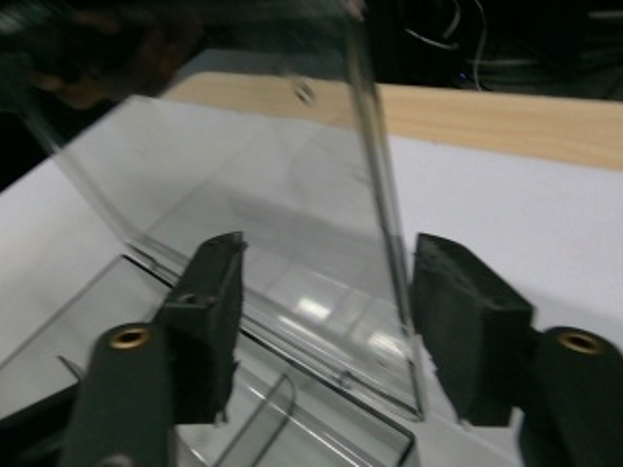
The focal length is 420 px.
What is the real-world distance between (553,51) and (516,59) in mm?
154

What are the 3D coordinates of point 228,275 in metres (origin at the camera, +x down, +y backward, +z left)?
(0.008, -0.083, 0.017)

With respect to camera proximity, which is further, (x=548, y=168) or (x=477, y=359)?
(x=548, y=168)

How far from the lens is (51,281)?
31.0 cm

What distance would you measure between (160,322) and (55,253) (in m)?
0.321

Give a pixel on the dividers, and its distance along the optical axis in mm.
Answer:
(263, 419), 177 mm

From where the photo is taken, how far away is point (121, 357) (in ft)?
0.202

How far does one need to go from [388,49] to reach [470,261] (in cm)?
134.6

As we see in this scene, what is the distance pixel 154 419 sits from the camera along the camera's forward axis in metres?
0.050

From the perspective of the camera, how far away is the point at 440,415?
177mm

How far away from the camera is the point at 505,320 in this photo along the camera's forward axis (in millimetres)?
71

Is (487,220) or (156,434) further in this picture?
(487,220)

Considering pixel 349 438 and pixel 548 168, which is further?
pixel 548 168

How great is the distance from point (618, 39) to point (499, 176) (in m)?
1.668

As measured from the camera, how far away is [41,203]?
0.400 m

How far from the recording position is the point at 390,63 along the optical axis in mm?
1319

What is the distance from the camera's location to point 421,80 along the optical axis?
1467 millimetres

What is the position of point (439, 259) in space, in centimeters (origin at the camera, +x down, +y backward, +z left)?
(0.6, -9.1, -2.7)
